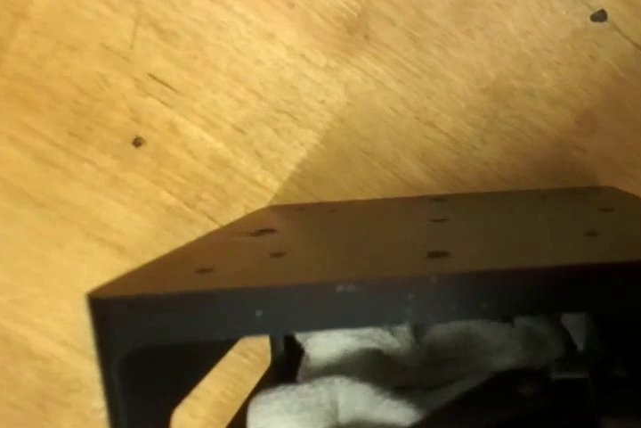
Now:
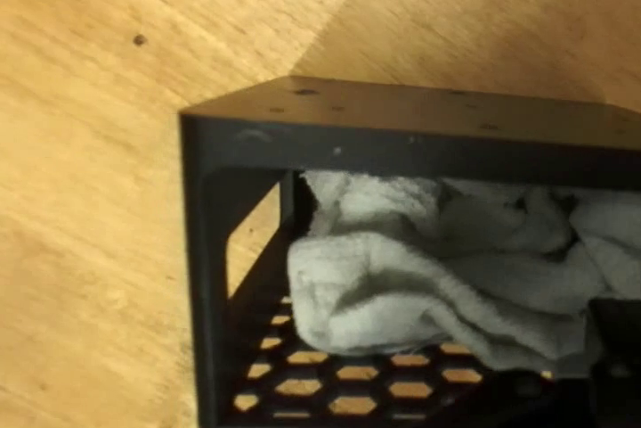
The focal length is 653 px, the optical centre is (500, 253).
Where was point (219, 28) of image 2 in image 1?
[218, 129]
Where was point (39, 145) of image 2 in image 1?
[31, 248]
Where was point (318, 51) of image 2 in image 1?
[318, 150]
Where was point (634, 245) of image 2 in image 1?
out of view
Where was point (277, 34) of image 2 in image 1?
[277, 134]
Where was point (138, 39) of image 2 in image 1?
[136, 141]
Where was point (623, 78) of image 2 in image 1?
[637, 173]
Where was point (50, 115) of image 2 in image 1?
[44, 217]
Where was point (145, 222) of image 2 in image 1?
hidden
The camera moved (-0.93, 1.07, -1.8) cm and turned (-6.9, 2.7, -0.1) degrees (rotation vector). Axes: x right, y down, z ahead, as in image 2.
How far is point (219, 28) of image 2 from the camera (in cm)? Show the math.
In image 1: (218, 129)
Lens distortion: small
Corrected for the turn = (218, 129) rotated by (6.9, -2.7, 0.1) degrees = (171, 41)
Disparity in x = 171 − 219 = -48 px
Pixels from centre = 171 − 500 = -329 px
Depth = (focal length × move right − pixels from centre × move ahead) ÷ disparity = (653 × (-0.93) − (-329) × (-1.8)) ÷ (-48) = (-607.29 − 592.2) ÷ (-48) = -1199.49 ÷ (-48) = 25.0 cm
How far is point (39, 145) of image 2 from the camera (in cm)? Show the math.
In image 1: (31, 248)
Lens distortion: small
Corrected for the turn = (31, 248) rotated by (6.9, -2.7, 0.1) degrees = (-22, 166)
Disparity in x = -22 − 39 = -61 px
Pixels from centre = -22 − 500 = -522 px
Depth = (focal length × move right − pixels from centre × move ahead) ÷ disparity = (653 × (-0.93) − (-522) × (-1.8)) ÷ (-61) = (-607.29 − 939.6) ÷ (-61) = -1546.89 ÷ (-61) = 25.4 cm
